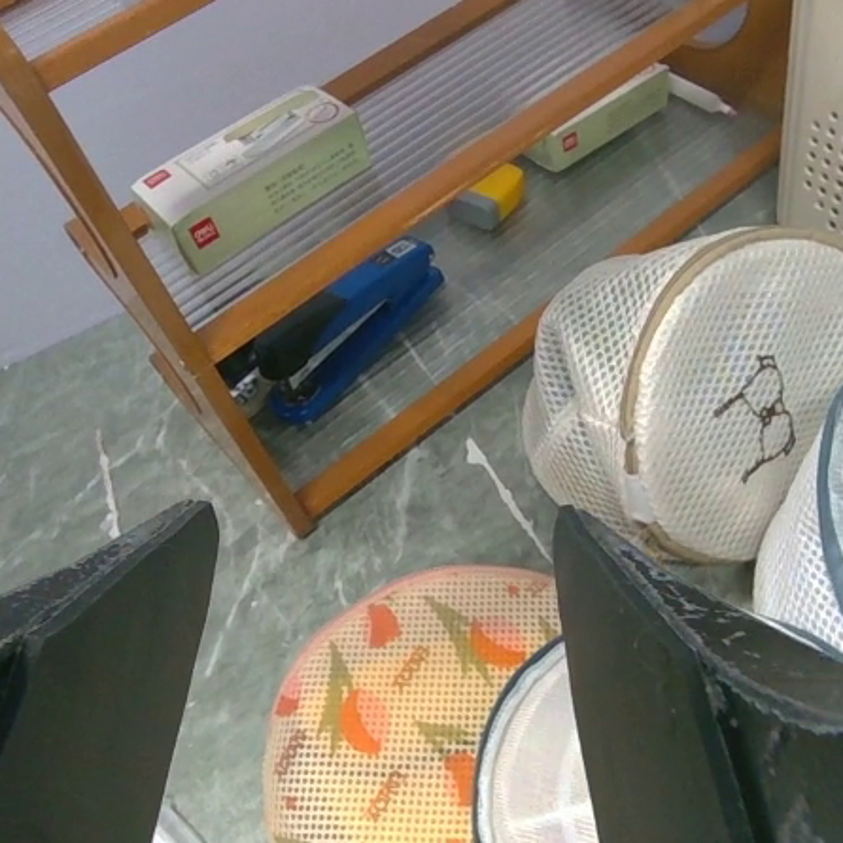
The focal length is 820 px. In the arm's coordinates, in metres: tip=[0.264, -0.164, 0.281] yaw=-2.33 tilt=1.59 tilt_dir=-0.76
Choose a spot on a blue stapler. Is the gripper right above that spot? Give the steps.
Blue stapler: at (346, 326)
Spot straight below the gripper: (526, 832)
Error right in the picture ≈ -0.093 m
Error up in the picture ≈ 0.302 m
Picture right, in the arm's axes = (cos(yaw), sin(yaw)) = (cos(-2.33), sin(-2.33)) = (-0.688, -0.725)
Picture up, in the arm's axes = (-sin(yaw), cos(yaw)) = (0.725, -0.688)
Move = error right × picture right + error up × picture up = -0.093 × (-0.688, -0.725) + 0.302 × (0.725, -0.688) = (0.283, -0.140) m
Goal = tip + move = (0.264, -0.164) + (0.283, -0.140) = (0.547, -0.304) m
Distance to move = √(0.283² + (-0.140)²) = 0.316 m
Lined up (within 0.02 m)? 0.316 ≥ 0.02, so no
